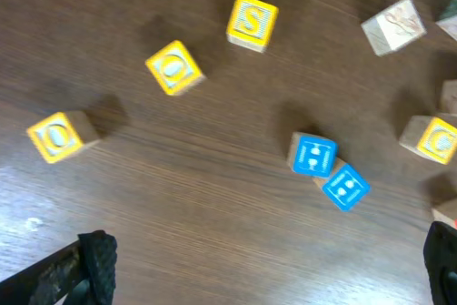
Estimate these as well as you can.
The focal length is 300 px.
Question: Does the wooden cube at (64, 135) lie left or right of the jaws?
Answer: left

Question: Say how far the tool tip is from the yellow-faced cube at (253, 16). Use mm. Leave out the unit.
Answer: 178

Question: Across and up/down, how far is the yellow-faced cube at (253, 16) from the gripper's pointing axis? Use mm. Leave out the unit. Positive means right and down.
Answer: -5, -59

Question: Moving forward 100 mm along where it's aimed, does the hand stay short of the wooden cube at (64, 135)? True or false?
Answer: true

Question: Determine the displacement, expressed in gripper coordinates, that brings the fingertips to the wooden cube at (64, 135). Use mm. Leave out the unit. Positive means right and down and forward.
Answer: -150, 22, 132

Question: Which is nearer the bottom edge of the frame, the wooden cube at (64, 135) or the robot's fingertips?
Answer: the robot's fingertips

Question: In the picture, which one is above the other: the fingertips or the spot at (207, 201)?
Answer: the spot at (207, 201)

